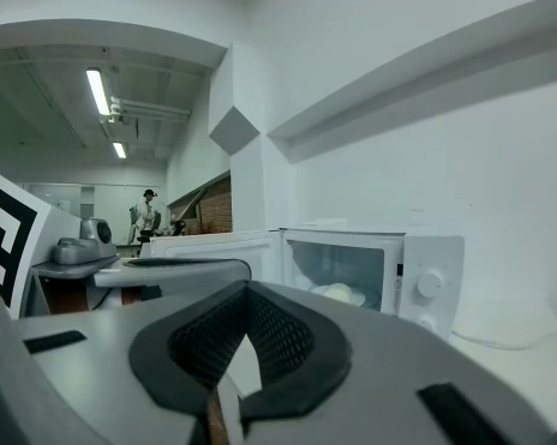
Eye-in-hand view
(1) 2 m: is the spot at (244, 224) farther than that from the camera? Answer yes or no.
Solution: no
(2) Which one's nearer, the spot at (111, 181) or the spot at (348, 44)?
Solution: It's the spot at (348, 44).
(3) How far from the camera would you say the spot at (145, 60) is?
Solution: 1.525 m or so.
